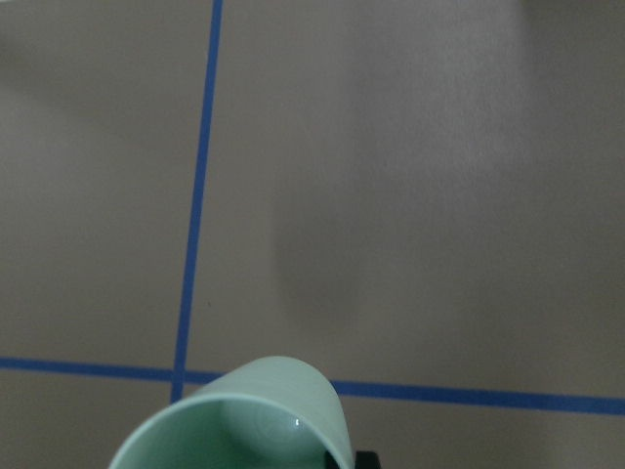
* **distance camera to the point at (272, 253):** 13.7 in.
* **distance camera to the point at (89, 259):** 15.5 in.
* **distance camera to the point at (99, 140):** 16.5 in.
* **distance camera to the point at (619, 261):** 11.1 in.
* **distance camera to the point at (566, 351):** 11.0 in.
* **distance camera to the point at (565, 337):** 11.1 in.
